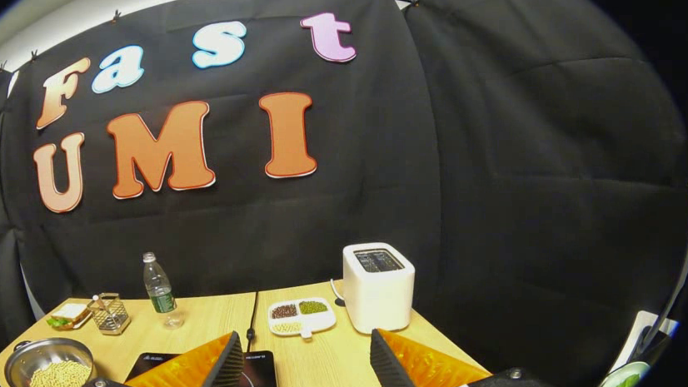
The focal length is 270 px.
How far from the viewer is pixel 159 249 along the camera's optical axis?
720 mm

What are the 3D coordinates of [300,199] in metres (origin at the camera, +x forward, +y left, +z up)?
(0.854, 0.140, -0.021)

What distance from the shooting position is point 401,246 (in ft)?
3.029

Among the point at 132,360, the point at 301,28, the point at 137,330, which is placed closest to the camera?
the point at 132,360

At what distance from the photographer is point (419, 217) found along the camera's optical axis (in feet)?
3.056

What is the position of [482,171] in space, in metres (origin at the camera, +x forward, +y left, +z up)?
(0.784, -0.452, 0.091)

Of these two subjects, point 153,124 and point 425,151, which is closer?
point 153,124

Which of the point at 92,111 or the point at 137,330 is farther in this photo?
the point at 92,111

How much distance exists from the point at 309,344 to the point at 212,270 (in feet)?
1.629

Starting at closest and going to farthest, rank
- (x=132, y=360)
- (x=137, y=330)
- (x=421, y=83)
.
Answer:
(x=132, y=360) < (x=137, y=330) < (x=421, y=83)

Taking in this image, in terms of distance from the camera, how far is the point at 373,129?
908mm

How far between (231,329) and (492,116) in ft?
3.313

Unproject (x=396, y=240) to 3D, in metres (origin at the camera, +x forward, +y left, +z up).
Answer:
(0.920, -0.187, -0.185)

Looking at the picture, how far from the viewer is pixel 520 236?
2.173 ft

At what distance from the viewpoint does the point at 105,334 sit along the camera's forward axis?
41.2 centimetres

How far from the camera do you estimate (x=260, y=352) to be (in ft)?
1.214

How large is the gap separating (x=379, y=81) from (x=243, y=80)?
0.479 metres

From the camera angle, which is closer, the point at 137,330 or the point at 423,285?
the point at 137,330

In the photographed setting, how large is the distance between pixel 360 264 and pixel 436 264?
0.566 meters

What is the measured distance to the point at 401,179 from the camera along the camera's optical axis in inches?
36.29

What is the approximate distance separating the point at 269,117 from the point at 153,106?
40.8 centimetres

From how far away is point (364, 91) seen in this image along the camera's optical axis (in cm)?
89.9

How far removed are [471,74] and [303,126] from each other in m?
0.632
